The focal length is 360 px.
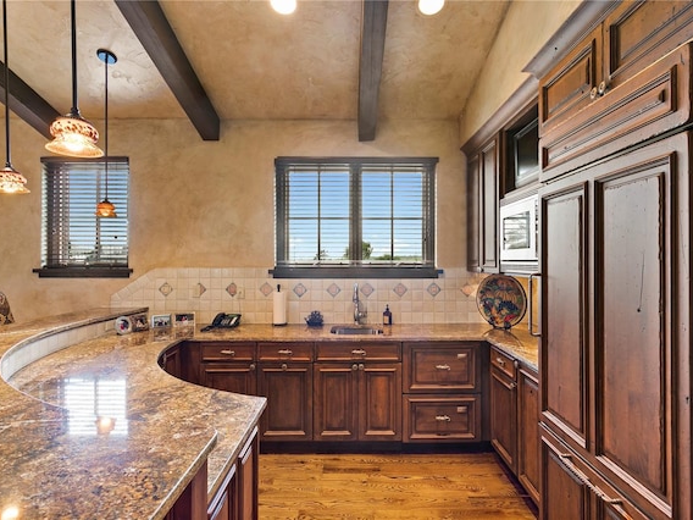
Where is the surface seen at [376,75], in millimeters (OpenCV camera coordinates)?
(230, -1393, 2711)

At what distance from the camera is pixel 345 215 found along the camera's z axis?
3443mm

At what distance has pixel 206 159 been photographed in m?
3.48

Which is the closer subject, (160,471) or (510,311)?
(160,471)

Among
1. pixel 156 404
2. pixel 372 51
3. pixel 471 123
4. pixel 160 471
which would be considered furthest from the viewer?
pixel 471 123

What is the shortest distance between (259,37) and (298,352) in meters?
2.38

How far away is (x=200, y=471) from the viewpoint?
0.83 meters

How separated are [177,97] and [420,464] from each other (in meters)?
3.38

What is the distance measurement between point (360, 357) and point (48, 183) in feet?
11.1

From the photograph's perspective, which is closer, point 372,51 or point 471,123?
point 372,51

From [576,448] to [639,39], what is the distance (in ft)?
4.81

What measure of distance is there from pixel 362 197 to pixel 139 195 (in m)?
2.11

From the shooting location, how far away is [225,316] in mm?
3301

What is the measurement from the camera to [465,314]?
336cm

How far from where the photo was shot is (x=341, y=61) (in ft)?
9.34

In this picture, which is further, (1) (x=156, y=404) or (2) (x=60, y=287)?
(2) (x=60, y=287)

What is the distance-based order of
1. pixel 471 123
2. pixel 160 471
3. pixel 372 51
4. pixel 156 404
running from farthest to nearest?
1. pixel 471 123
2. pixel 372 51
3. pixel 156 404
4. pixel 160 471

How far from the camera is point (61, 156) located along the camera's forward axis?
3512 millimetres

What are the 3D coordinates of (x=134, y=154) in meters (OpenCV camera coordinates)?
(-1.99, -0.99, 3.49)

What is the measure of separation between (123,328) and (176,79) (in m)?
1.93

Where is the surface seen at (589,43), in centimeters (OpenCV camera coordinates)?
(92, -82, 132)

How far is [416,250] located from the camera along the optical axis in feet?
11.2

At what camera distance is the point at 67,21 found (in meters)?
2.61
